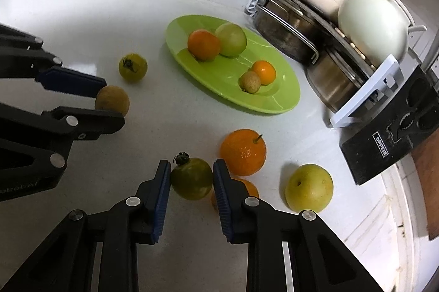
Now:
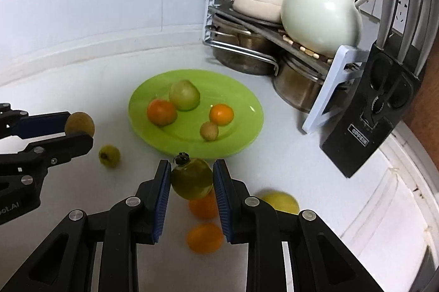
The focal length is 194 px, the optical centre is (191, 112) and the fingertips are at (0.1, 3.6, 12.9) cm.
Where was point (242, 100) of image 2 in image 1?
[282, 69]
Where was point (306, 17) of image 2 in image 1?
[363, 19]
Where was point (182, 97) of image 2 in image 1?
[230, 39]
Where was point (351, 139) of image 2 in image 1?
[373, 146]
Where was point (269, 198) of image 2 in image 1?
[294, 170]
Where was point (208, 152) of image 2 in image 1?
[247, 101]
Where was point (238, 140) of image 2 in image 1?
[275, 103]
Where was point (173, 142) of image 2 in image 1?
[209, 78]
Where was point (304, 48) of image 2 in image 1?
[354, 45]
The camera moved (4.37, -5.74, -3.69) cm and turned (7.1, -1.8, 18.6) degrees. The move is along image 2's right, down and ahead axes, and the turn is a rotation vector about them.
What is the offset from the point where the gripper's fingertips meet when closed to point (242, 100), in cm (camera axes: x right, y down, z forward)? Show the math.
Same point in image 1: (282, 69)
Lens distortion: too large to triangulate
Depth by eye ≈ 33.9 cm
Right of the camera = (x - centre x) · depth / focal length = (242 - 191) · 33.9 / 194 = 8.9 cm
Down from the camera = (y - centre y) · depth / focal length = (100 - 112) · 33.9 / 194 = -2.1 cm
From the fingertips = (right, down, depth) - fingertips = (8.9, -2.1, 33.9) - (0.1, 3.6, 12.9) = (8.8, -5.7, 21.0) cm
Would the fingertips close on that exact spot? no
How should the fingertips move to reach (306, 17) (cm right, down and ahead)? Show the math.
Same point in image 1: (363, 19)
Lens distortion: too large to triangulate
Depth by eye ≈ 23.1 cm
Right of the camera ≈ 17.3 cm
Down from the camera ≈ -14.4 cm
From the fingertips = (right, down, depth) - fingertips = (17.3, -14.4, 23.1) - (0.1, 3.6, 12.9) = (17.2, -18.0, 10.2) cm
Would the fingertips close on that exact spot? no
